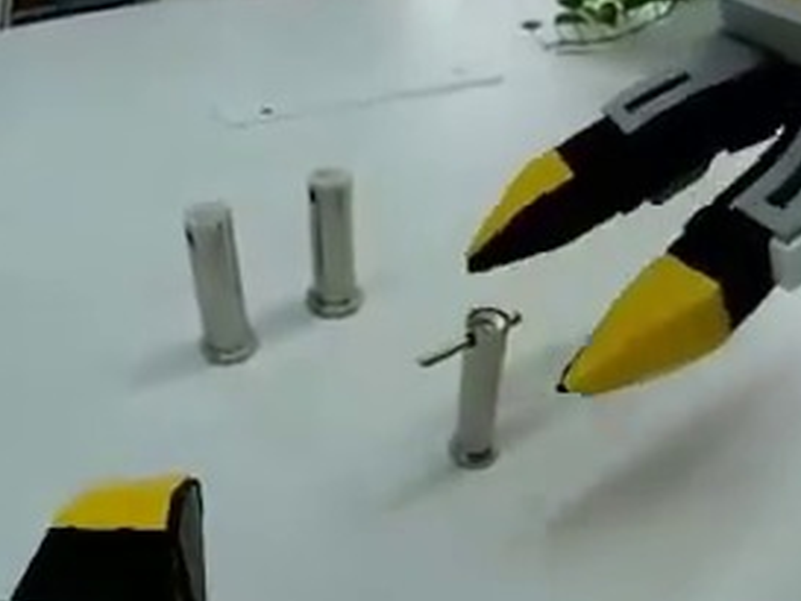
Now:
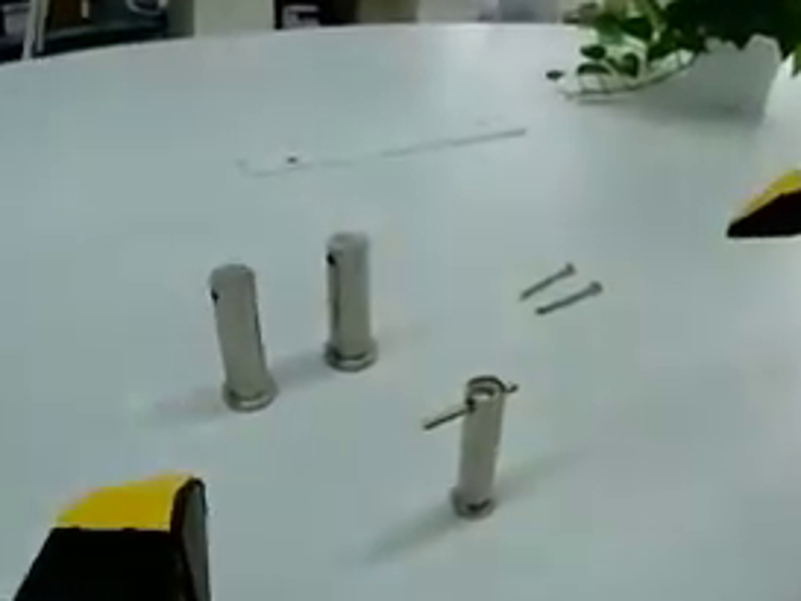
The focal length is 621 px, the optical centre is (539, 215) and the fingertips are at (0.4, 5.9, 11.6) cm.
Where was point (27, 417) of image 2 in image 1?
[4, 387]
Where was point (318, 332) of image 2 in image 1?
[300, 279]
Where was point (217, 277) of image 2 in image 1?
[188, 218]
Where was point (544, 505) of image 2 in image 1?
[550, 449]
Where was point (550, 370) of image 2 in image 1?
[547, 308]
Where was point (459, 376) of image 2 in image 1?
[457, 311]
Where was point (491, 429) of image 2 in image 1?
[492, 368]
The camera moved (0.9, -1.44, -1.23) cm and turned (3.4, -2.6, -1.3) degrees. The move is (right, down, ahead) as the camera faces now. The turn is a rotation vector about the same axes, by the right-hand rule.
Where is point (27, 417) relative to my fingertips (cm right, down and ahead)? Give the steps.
Match in image 1: (4, 387)
Lens distortion: too large to triangulate
Depth ~ 19.9 cm
Right of the camera ~ -23.3 cm
Down from the camera ~ 9.2 cm
Offset = (right, down, depth) - fingertips = (-23.3, 9.2, 19.9) - (0.4, 5.9, 11.6) = (-23.7, 3.3, 8.3) cm
Would the fingertips close on that exact spot? no
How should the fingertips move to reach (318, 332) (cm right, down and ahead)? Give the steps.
Match in image 1: (300, 279)
Lens distortion: too large to triangulate
Depth ~ 30.5 cm
Right of the camera ~ -11.5 cm
Down from the camera ~ 6.1 cm
Offset = (right, down, depth) - fingertips = (-11.5, 6.1, 30.5) - (0.4, 5.9, 11.6) = (-11.9, 0.2, 18.9) cm
Would the fingertips close on that exact spot? no
